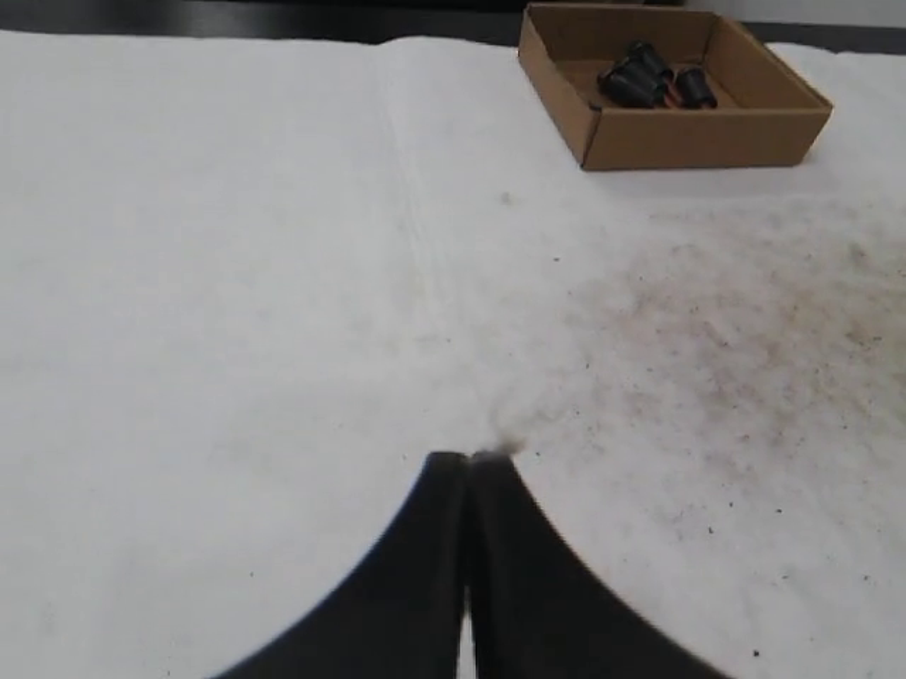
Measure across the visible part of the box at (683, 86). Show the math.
True size ≈ 17.6 cm
Endpoints: (534, 86), (809, 86)
Size in pixels = 809 − 534 = 275 px
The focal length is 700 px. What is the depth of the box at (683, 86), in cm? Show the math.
Distance from the camera = focal length × true size / size in pixels = 700 × 17.6 / 275 = 44.8 cm
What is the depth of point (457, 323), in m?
0.31
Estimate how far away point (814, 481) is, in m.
0.28
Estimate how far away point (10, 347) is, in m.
0.27
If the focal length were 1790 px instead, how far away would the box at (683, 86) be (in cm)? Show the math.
Distance from the camera = focal length × true size / size in pixels = 1790 × 17.6 / 275 = 114.6 cm
